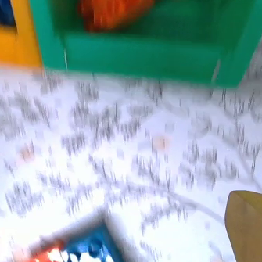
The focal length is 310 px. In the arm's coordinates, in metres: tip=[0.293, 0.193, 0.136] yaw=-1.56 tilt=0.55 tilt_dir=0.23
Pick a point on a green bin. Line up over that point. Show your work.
Green bin: at (144, 55)
Where the gripper would land: (133, 158)
Error right in the image ≈ 0.011 m
Error up in the image ≈ 0.064 m
Image right, in the arm's axes = (cos(yaw), sin(yaw)) = (cos(-1.56), sin(-1.56)) = (0.011, -1.000)
Image up, in the arm's axes = (-sin(yaw), cos(yaw)) = (1.000, 0.011)
Move = error right · image right + error up · image up = 0.011 · (0.011, -1.000) + 0.064 · (1.000, 0.011) = (0.064, -0.010) m
Goal = tip + move = (0.293, 0.193) + (0.064, -0.010) = (0.357, 0.183) m
Length of the move = √(0.064² + (-0.010)²) = 0.065 m
Already lined up (within 0.02 m)? 0.065 ≥ 0.02, so no
